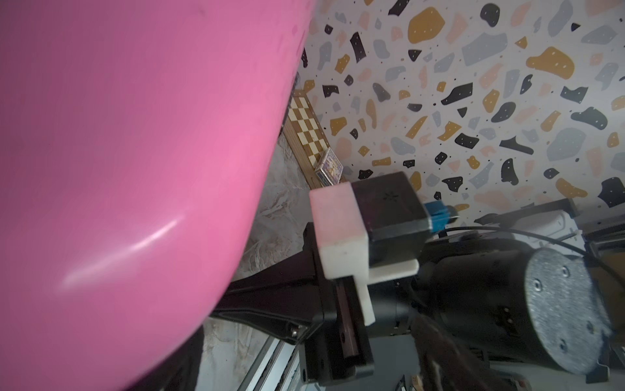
| the point at (233, 338) depth estimate | 262 mm |
| nearer item, the point at (359, 307) vs the point at (565, 68) | the point at (359, 307) |
| closest between the point at (495, 180) and the point at (262, 292) | the point at (262, 292) |
| more remote of the point at (336, 175) and the point at (362, 188) | the point at (336, 175) |
| 3D dist the point at (359, 307) to the point at (336, 175) | 383 mm |
| the point at (495, 180) to the point at (565, 68) dist | 210 mm |
